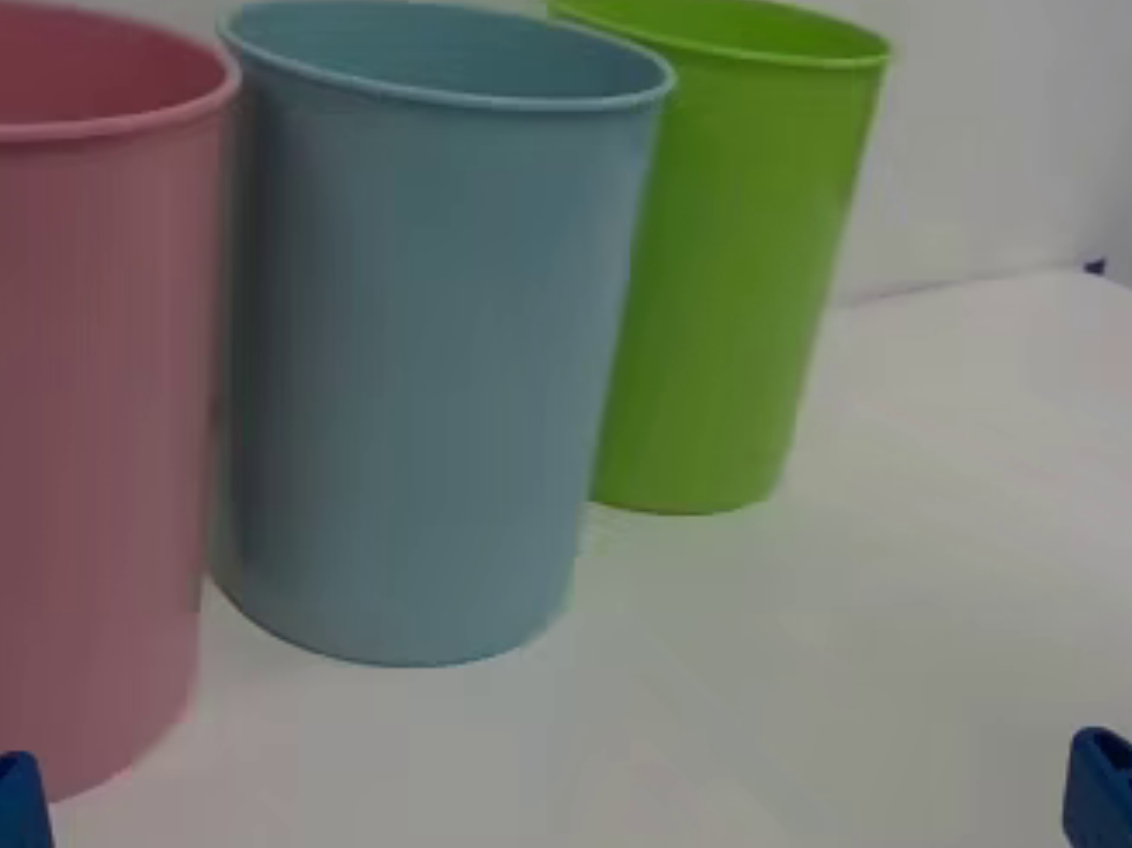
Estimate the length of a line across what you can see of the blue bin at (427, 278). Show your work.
Physical size ~ 26.6 cm
Edges: (436, 663), (449, 9)
Size in the image = sqrt((449 - 436)**2 + (663 - 9)**2) = 654 px
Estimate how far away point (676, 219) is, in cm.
58.8
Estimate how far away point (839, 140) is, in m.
0.593
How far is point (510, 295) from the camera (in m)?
0.469
